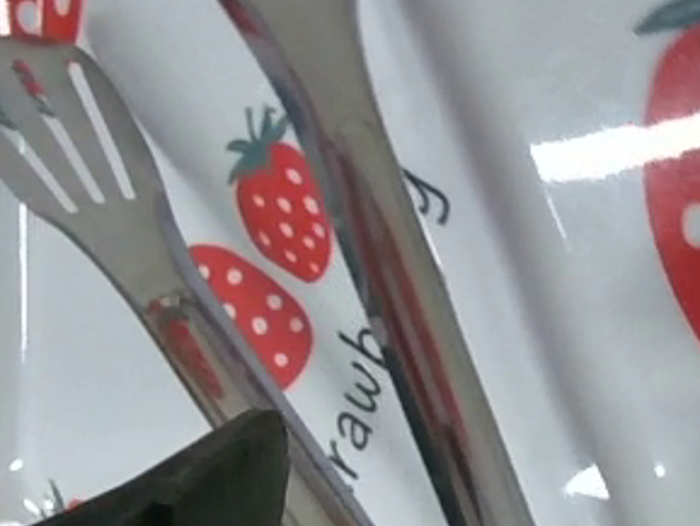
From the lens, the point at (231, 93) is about 0.245 metres away.
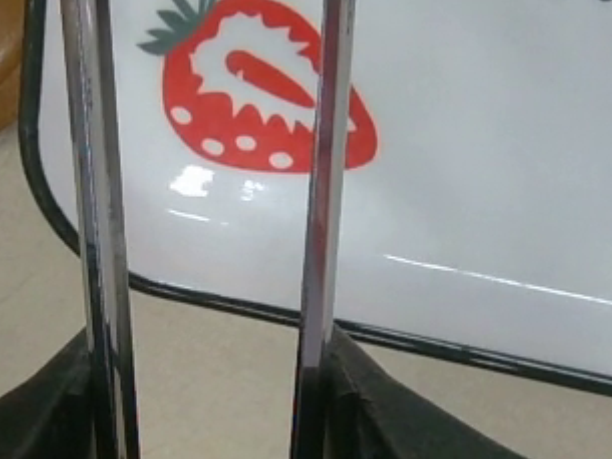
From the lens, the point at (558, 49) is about 0.202 metres away.
